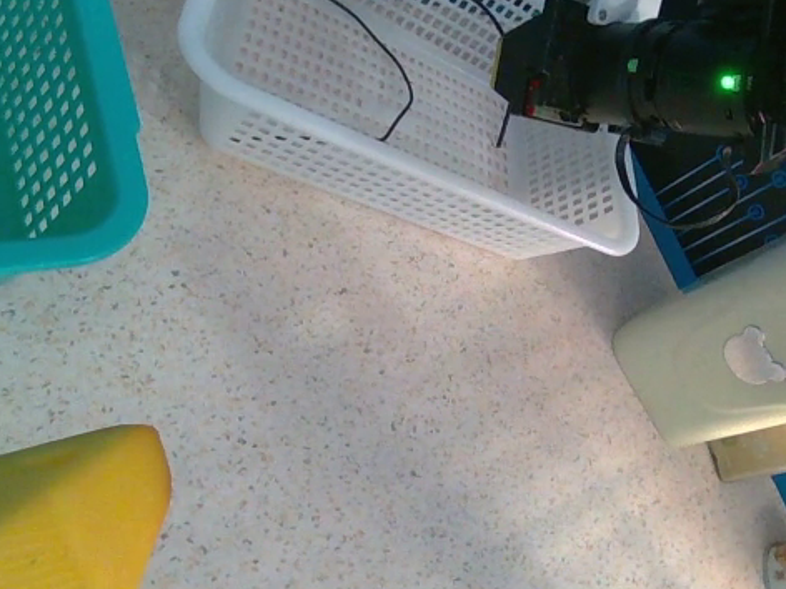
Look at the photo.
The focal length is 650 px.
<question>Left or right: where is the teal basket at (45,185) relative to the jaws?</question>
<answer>left</answer>
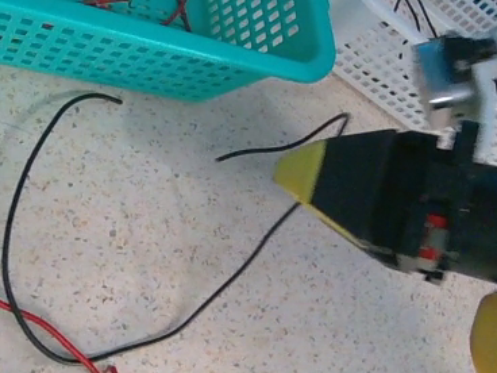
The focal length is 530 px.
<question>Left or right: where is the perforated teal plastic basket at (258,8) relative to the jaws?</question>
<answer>right</answer>
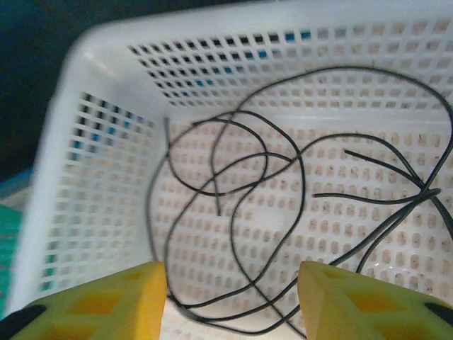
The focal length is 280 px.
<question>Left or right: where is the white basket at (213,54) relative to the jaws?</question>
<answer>left</answer>
